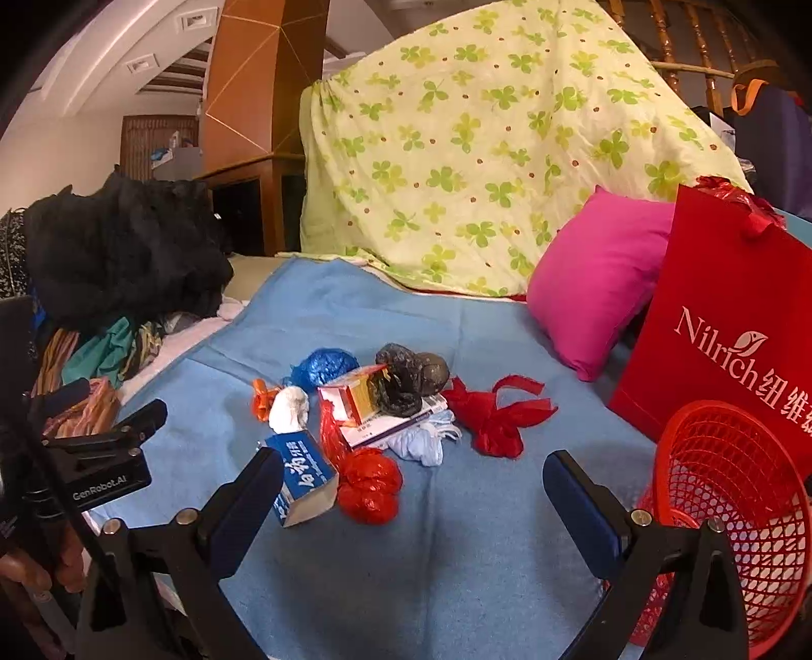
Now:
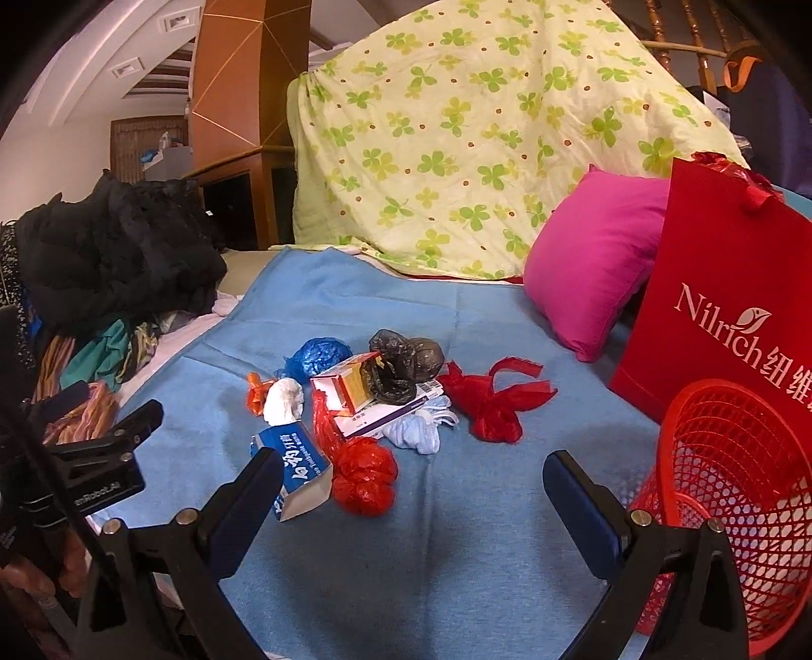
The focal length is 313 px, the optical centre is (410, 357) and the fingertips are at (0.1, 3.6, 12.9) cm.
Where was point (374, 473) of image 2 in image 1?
[379, 482]
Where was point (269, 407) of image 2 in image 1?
[274, 414]
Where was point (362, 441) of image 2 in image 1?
[368, 452]
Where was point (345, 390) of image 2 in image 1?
[352, 400]
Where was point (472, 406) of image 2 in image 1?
[475, 421]
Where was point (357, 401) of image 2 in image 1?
[363, 412]
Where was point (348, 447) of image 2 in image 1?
[354, 456]
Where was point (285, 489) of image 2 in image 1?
[290, 494]
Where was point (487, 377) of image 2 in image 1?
[490, 393]
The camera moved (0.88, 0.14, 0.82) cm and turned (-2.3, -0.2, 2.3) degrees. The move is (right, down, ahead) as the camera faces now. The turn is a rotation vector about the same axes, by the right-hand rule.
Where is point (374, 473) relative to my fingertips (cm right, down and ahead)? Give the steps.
Match in image 1: (379, 482)
Lens distortion: too large to triangulate
Estimated depth ≈ 24.9 cm
Right of the camera ≈ -3.1 cm
Down from the camera ≈ 9.7 cm
From the fingertips = (right, down, depth) - fingertips = (-3.1, 9.7, 24.9) - (0.1, 3.6, 12.9) = (-3.2, 6.1, 12.0) cm
Between the fingers? no
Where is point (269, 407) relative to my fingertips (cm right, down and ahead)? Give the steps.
Match in image 1: (274, 414)
Lens distortion: small
Without the rotation = (274, 414) rotated by (2.3, 0.2, -2.3) degrees = (278, 406)
Disparity in x = 278 - 269 = 9 px, too small to triangulate
Estimated depth ≈ 33.7 cm
Right of the camera ≈ -16.6 cm
Down from the camera ≈ 5.9 cm
From the fingertips = (right, down, depth) - fingertips = (-16.6, 5.9, 33.7) - (0.1, 3.6, 12.9) = (-16.7, 2.3, 20.8) cm
Between the fingers? no
